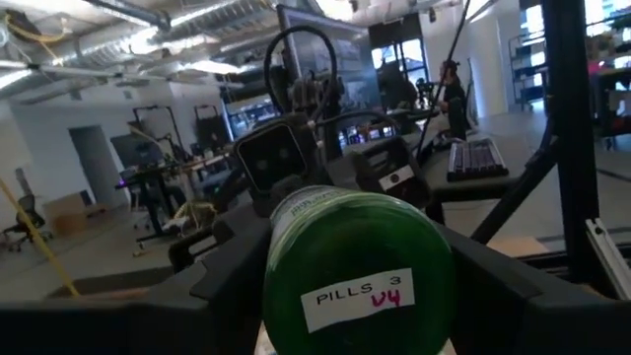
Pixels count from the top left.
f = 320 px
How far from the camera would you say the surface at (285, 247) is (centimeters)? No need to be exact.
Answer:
Around 7 cm.
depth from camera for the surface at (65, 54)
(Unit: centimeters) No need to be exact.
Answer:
It's roughly 446 cm from the lens.
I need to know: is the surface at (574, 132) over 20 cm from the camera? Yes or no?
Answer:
yes
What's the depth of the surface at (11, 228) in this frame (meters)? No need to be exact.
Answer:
I'd say 4.70 m.
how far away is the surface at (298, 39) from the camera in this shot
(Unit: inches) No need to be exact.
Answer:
Roughly 38 in from the viewpoint.
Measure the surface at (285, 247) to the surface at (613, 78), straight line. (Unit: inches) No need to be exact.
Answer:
Somewhere around 176 in.
